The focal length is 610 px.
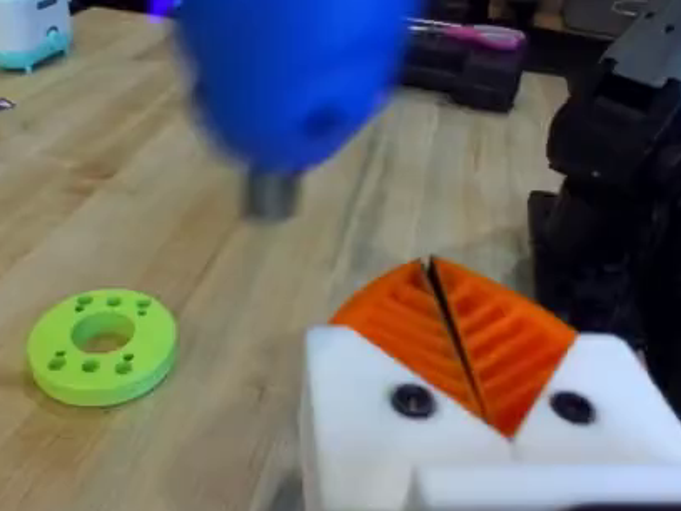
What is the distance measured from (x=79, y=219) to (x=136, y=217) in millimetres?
46

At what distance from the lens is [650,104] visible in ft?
1.37

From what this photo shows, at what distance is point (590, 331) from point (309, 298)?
195 millimetres

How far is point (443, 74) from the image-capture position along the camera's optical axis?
78.1 centimetres

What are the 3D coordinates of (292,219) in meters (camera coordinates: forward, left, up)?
(0.528, 0.042, 0.031)

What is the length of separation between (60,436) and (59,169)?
1.021ft

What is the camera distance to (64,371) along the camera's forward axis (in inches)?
13.19

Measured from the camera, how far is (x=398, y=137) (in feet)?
2.27

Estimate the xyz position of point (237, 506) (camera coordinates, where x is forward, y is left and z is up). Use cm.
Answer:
(30.7, 5.2, -12.8)

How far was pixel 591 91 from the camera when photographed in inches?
17.18

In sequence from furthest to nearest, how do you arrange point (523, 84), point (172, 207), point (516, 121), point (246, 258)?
point (523, 84) → point (516, 121) → point (172, 207) → point (246, 258)

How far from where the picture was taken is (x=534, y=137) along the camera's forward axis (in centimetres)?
73.3

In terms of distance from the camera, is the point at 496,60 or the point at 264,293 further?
the point at 496,60

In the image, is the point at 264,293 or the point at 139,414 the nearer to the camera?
the point at 139,414

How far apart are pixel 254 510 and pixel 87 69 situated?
650mm

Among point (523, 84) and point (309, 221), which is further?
point (523, 84)

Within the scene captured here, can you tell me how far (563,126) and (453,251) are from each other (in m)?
0.13

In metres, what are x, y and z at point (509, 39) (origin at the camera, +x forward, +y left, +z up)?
(0.786, -0.211, 0.272)

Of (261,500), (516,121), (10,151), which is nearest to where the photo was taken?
(261,500)

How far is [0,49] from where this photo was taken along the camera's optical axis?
2.295 feet

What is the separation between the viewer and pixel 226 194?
549mm

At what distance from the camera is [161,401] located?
35.3cm

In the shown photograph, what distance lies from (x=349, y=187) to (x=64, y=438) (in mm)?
351
